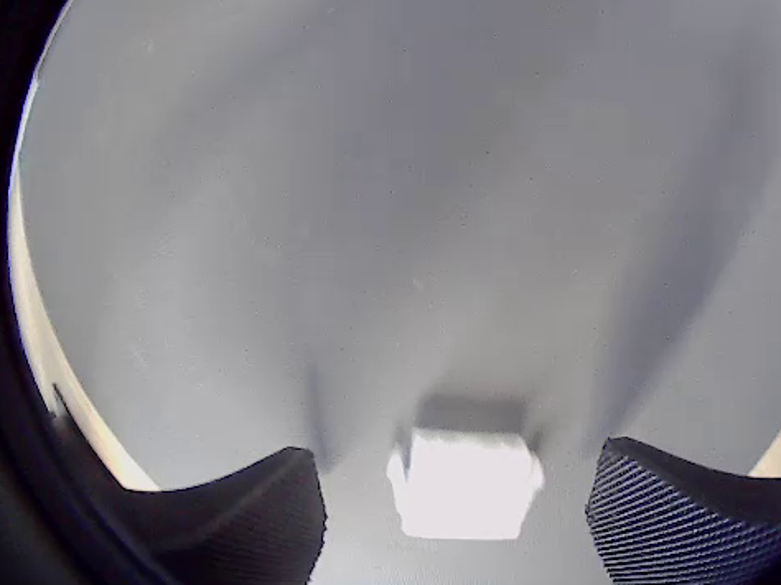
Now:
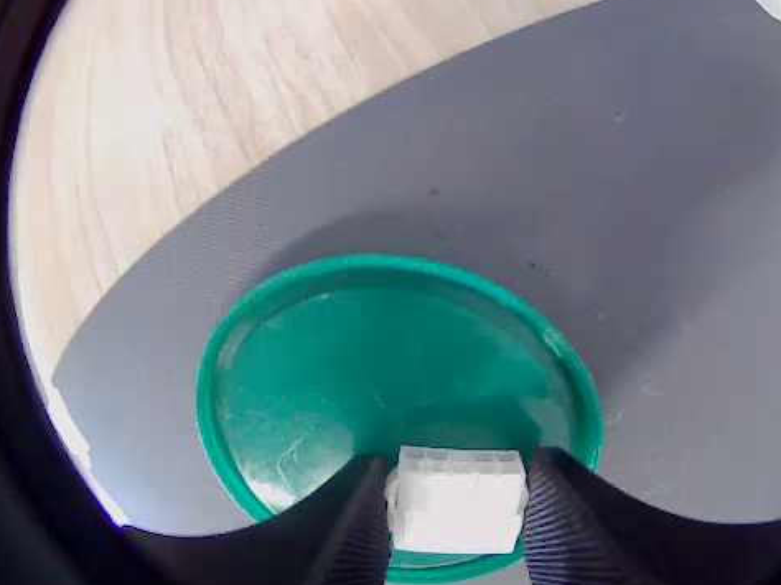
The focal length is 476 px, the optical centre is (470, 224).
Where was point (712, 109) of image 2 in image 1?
out of view
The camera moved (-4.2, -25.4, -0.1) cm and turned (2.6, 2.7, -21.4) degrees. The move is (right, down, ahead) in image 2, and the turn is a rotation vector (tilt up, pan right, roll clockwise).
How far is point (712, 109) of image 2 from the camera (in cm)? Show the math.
Same point in image 1: out of view, so can't triangulate
Depth by eye ≈ 11.9 cm
